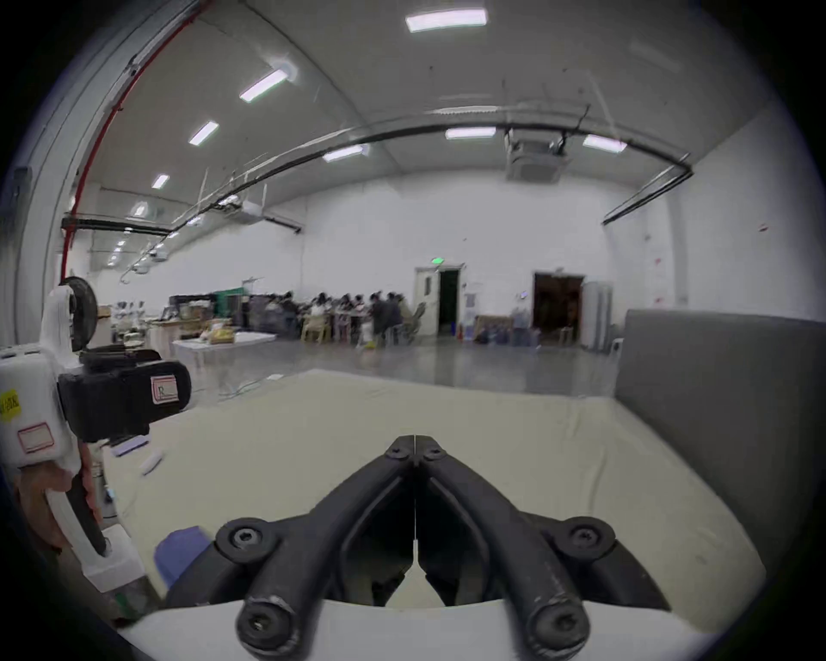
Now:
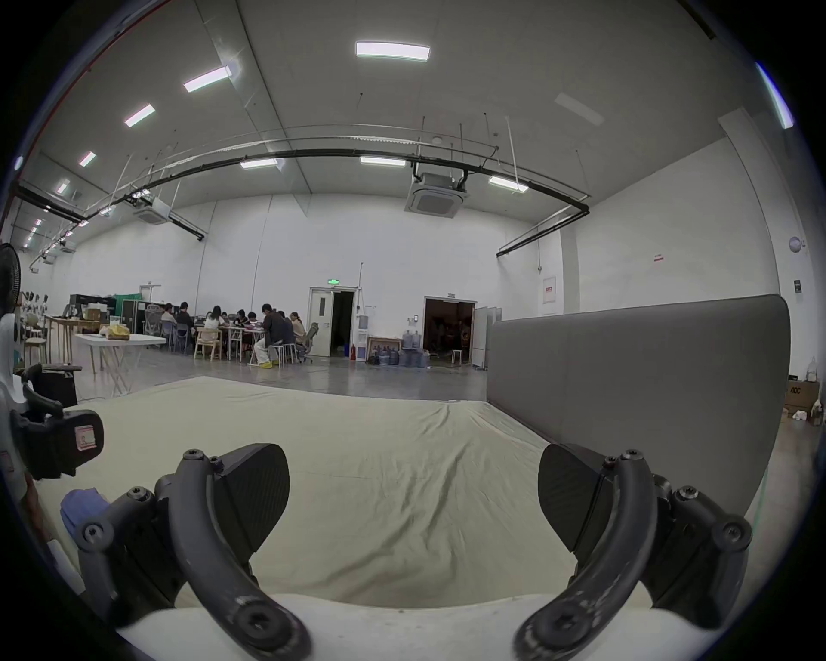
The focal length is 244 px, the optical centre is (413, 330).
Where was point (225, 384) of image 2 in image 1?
[341, 377]
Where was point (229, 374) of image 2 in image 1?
[339, 362]
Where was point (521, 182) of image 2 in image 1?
[620, 141]
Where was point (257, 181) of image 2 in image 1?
[346, 169]
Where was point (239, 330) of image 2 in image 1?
[346, 314]
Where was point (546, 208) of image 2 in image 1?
[649, 169]
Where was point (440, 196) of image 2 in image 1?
[541, 163]
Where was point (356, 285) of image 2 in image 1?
[461, 263]
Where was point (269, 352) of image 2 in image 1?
[377, 336]
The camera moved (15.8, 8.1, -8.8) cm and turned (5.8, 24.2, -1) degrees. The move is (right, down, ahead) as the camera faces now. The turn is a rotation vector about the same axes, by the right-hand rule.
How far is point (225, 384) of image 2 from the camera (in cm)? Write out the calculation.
Same point in image 1: (341, 377)
Lens distortion: too large to triangulate
Estimated depth ≈ 123.1 cm
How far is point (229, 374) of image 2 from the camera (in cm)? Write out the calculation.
Same point in image 1: (339, 362)
Lens distortion: too large to triangulate
Estimated depth ≈ 336.9 cm
